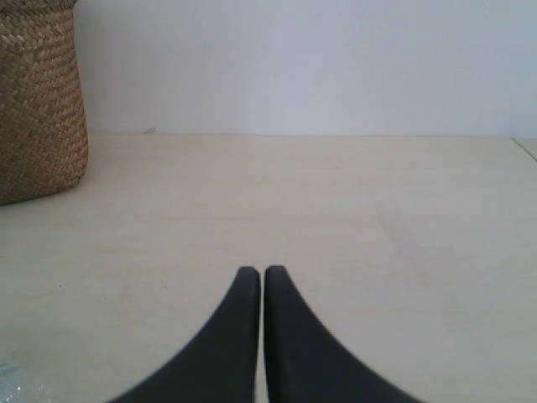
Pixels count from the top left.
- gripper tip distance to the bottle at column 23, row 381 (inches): 10.7
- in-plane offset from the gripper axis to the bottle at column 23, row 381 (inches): left: 6.8 / down: 6.4
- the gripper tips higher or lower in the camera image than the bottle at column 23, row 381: higher
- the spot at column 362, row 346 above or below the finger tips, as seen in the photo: below
